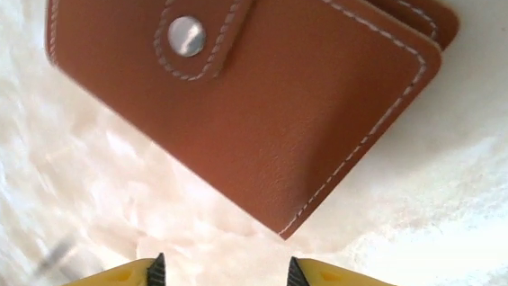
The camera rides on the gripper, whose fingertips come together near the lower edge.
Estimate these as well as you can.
With a tolerance of 3 cm, is the gripper pointed at the small metal snap at (186, 34)? Answer yes or no. -> no
Work out how much the end effector should move sideways and vertically to point at the small reddish-brown leather-look card holder at (261, 49). A rough figure will do. -> right 1 cm, up 5 cm
What's the depth to the small reddish-brown leather-look card holder at (261, 49)? A rough figure will do. -> 9 cm
Along the line the hand is pointing, how far ahead of the fingertips does the small metal snap at (186, 34) lie? A rough figure will do. -> 3 cm
